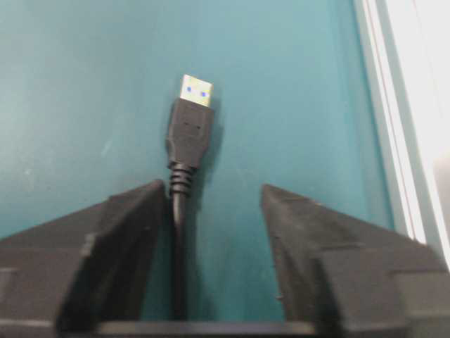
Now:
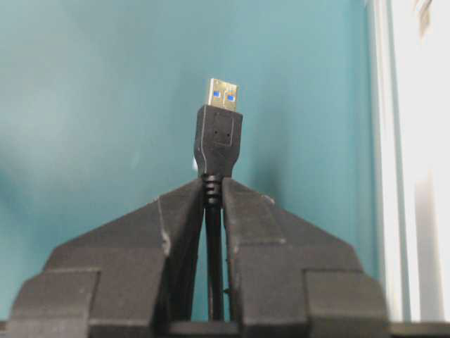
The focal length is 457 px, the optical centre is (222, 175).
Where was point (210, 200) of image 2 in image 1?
moved
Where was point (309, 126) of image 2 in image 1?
[300, 82]
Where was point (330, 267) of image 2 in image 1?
on the gripper
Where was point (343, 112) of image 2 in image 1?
[336, 64]
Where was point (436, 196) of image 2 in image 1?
out of view
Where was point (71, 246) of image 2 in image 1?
on the gripper
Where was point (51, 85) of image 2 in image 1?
out of view
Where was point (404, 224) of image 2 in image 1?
[424, 174]
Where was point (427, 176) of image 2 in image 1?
[443, 119]
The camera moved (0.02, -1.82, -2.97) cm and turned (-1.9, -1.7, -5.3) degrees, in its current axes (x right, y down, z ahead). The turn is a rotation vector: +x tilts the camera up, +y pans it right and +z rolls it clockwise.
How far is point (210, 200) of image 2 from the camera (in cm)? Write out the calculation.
In image 1: it moved, so can't triangulate
Estimated depth ≈ 14.4 cm
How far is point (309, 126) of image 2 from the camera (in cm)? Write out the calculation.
In image 1: (300, 82)
Lens distortion: small
Corrected for the turn = (300, 82) rotated by (1.9, 1.7, 5.3) degrees = (324, 74)
Shift in y = 74 - 126 = -52 px
Pixels from centre = 74 - 175 = -101 px
Depth = (focal length * move down - pixels from centre * move ahead) / shift = (457 * (-1.82) - (-101) * (-2.97)) / (-52) = (-831.74 - 299.97) / (-52) = -1131.71 / (-52) = 21.8 cm
